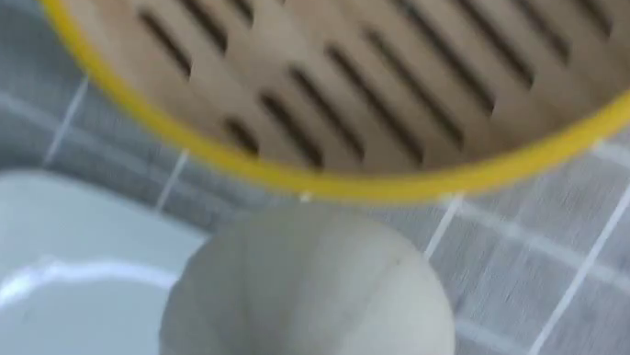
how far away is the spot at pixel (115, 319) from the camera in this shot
0.312 metres
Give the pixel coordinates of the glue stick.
Glue stick not found
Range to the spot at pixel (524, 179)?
0.294 metres
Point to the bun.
(305, 321)
